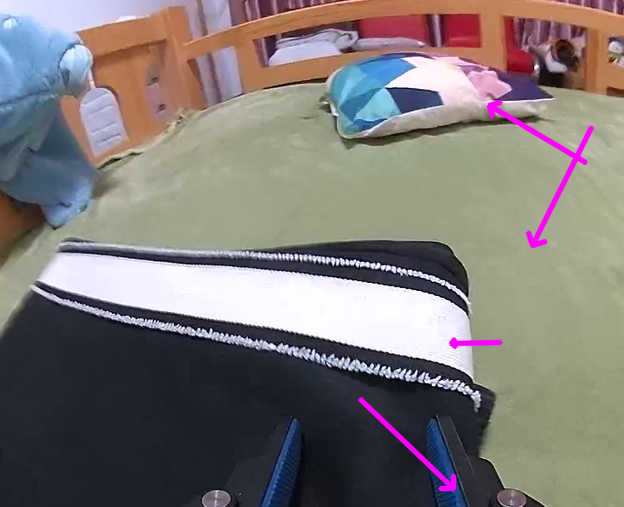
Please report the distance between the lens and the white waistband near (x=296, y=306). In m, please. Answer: Close to 0.149m.
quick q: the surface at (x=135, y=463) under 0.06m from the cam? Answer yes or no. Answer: no
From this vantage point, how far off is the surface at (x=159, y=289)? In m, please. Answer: I'd estimate 0.179m.
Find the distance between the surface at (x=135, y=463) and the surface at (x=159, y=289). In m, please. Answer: Roughly 0.085m.
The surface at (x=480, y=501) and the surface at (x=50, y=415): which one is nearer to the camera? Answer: Going with the surface at (x=480, y=501).
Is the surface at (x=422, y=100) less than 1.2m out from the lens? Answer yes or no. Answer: yes
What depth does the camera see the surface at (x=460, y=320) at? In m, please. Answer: I'd estimate 0.133m.
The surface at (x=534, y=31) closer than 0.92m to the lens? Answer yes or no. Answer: no
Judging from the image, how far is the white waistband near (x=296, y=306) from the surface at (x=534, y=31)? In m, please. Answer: The distance is about 2.347m.
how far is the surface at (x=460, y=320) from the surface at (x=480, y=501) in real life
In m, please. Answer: The distance is about 0.077m.
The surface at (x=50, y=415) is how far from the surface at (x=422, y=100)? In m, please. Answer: My estimate is 0.538m.
